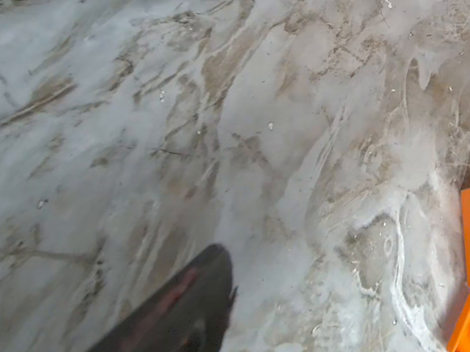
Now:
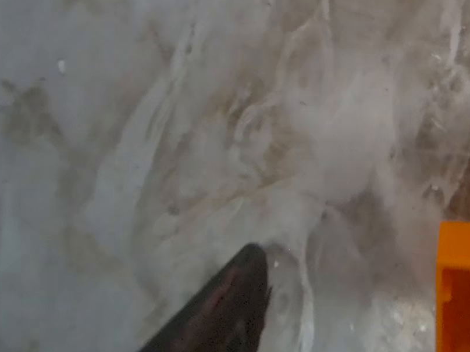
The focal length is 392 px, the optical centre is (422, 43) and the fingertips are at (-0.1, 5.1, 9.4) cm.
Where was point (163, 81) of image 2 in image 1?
[327, 133]
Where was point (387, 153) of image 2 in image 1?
[434, 165]
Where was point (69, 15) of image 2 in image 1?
[277, 101]
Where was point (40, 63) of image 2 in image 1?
[258, 124]
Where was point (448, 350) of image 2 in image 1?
out of view
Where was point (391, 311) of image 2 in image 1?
[439, 242]
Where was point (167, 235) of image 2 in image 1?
[326, 214]
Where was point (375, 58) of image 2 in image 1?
[426, 124]
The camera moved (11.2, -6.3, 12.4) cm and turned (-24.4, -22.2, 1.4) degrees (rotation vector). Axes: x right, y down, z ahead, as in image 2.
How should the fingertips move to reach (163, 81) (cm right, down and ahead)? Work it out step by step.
Match in image 1: (327, 133)
Lens distortion: small
Without the rotation = (327, 133) rotated by (24.4, 22.2, -1.4) degrees = (484, -38)
Disparity in x = 484 − 163 = 321 px
Pixels from centre = 484 − 422 = 62 px
Depth = (focal length × move right − pixels from centre × move ahead) / disparity = (392 × 11.2 − 62 × 12.4) / 321 = (4390.4 − 768.8) / 321 = 3621.6 / 321 = 11.3 cm
Right of the camera = (x − centre x) × depth / focal length = (163 − 422) × 11.3 / 392 = -7.5 cm
Down from the camera = (y − centre y) × depth / focal length = (81 − 43) × 11.3 / 392 = 1.1 cm
Offset = (right, down, depth) − fingertips = (-7.5, 1.1, 11.3) − (-0.1, 5.1, 9.4) = (-7.4, -4.0, 1.9) cm
Between the fingers? no
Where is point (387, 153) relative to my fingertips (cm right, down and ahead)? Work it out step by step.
Match in image 1: (434, 165)
Lens distortion: small
Without the rotation = (434, 165) rotated by (24.4, 22.2, -1.4) degrees = (596, -7)
Disparity in x = 596 − 387 = 209 px
Pixels from centre = 596 − 422 = 174 px
Depth = (focal length × move right − pixels from centre × move ahead) / disparity = (392 × 11.2 − 174 × 12.4) / 209 = (4390.4 − 2157.6) / 209 = 2232.8 / 209 = 10.7 cm
Right of the camera ≈ -1.0 cm
Down from the camera ≈ 2.8 cm
Offset = (right, down, depth) − fingertips = (-1.0, 2.8, 10.7) − (-0.1, 5.1, 9.4) = (-0.9, -2.3, 1.3) cm
Between the fingers? no
